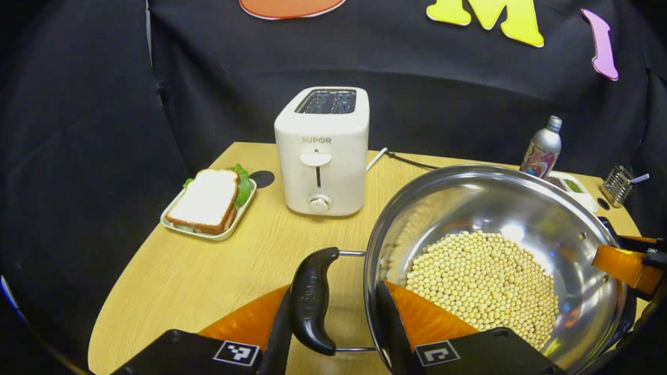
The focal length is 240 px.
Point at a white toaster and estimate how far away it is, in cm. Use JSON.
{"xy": [324, 119], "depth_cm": 29.0}
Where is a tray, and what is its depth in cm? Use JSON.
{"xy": [171, 226], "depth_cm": 29.4}
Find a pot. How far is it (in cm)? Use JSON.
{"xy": [470, 197], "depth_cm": 22.9}
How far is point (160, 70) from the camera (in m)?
0.44
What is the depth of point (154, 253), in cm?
26.4
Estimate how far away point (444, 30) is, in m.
0.42
